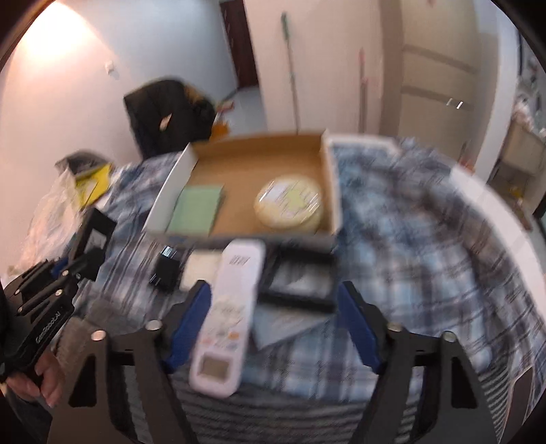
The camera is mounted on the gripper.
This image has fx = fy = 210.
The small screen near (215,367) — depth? Somewhere near 13.5cm.
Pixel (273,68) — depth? Somewhere near 123.5cm.
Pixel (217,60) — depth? Somewhere near 272.4cm.
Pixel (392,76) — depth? Somewhere near 89.1cm.
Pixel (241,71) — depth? Somewhere near 332.8cm.
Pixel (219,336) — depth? Somewhere near 15.2cm.
